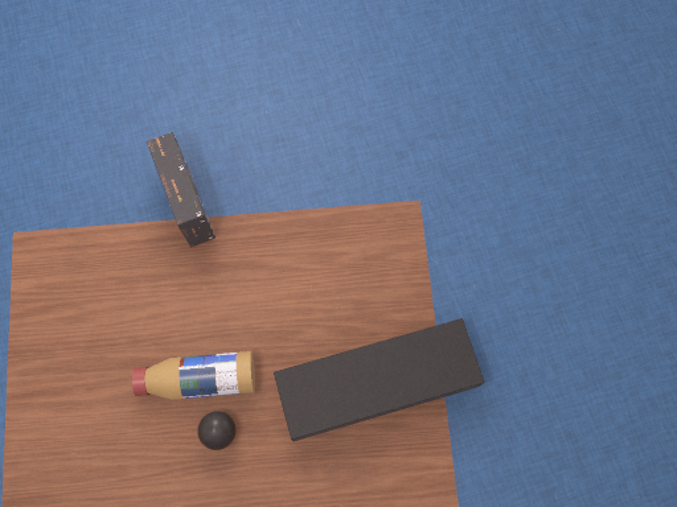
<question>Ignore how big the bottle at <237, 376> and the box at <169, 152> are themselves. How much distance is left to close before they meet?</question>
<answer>Around 13 centimeters.</answer>
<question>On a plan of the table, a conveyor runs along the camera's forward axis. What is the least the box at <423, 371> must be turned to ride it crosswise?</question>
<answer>Around 16 deg.</answer>
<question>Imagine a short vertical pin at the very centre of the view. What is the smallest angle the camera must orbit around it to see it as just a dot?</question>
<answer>Around 17 deg.</answer>
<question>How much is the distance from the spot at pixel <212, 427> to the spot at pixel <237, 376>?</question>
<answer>Around 6 centimeters.</answer>
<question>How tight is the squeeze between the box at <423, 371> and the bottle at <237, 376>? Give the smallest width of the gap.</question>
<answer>Around 2 centimeters.</answer>
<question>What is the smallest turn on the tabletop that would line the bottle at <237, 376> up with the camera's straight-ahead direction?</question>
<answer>Around 84 deg.</answer>
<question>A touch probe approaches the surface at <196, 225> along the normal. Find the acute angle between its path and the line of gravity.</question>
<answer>Around 89 deg.</answer>
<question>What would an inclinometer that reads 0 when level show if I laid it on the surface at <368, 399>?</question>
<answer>Around 0 deg.</answer>
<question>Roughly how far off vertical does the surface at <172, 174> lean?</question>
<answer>Around 90 deg.</answer>
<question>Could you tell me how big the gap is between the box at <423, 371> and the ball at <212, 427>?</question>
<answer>Around 5 centimeters.</answer>
